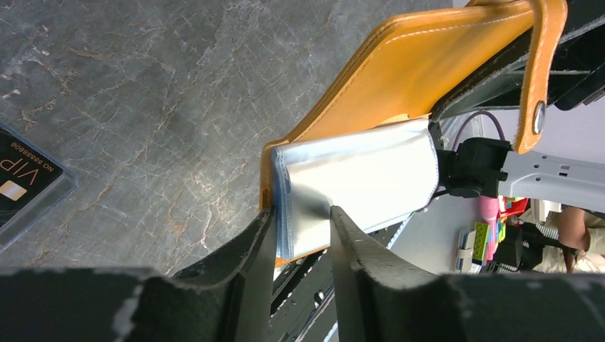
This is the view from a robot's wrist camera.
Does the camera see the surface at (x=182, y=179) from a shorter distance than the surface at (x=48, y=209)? nope
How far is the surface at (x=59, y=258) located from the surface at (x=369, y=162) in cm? about 23.6 centimetres
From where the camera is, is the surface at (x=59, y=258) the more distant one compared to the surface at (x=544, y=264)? nope
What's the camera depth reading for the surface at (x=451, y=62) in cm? about 11.0 centimetres
